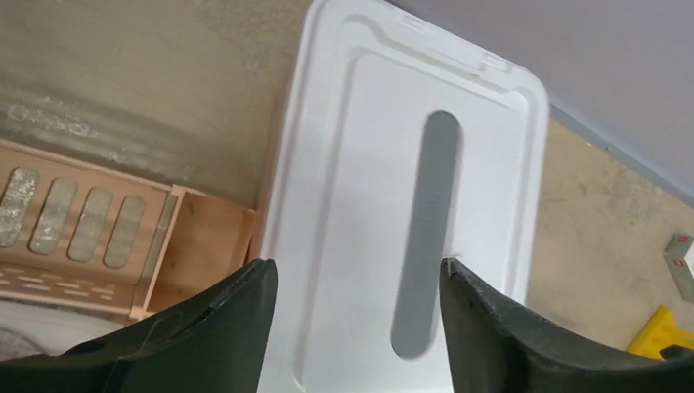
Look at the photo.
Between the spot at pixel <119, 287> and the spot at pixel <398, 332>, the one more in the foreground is the spot at pixel <398, 332>.
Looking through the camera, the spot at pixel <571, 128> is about 57.5 centimeters away.
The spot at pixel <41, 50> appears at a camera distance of 32.6 centimeters.
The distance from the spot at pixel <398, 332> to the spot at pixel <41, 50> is 32.9 centimeters.
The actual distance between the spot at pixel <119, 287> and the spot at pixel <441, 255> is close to 23.8 centimeters.
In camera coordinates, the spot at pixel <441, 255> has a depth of 28.5 centimeters.
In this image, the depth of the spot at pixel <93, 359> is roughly 6.5 centimeters.
